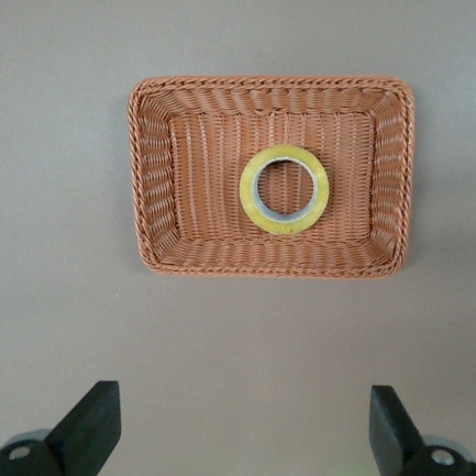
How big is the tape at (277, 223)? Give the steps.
Real size: about 11.2 cm
Endpoints: (284, 144), (284, 233)
Size in the image = 233 - 144 = 89 px
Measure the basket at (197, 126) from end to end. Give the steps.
Real size: about 34.5 cm
Endpoints: (132, 175), (412, 178)
Size in the image = sqrt((412 - 132)^2 + (178 - 175)^2) = 280 px
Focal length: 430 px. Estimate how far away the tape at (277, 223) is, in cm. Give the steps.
Distance = focal length * real size / size in the image = 430 * 11.2 / 89 = 54.1 cm
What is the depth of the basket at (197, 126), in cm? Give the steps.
Distance = focal length * real size / size in the image = 430 * 34.5 / 280 = 53.0 cm
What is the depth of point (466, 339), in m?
0.623
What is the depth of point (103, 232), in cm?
61.5
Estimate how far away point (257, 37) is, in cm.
54.8
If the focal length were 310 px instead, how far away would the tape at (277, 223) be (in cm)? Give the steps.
Distance = focal length * real size / size in the image = 310 * 11.2 / 89 = 39.0 cm
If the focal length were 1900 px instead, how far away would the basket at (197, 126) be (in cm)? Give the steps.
Distance = focal length * real size / size in the image = 1900 * 34.5 / 280 = 234.1 cm
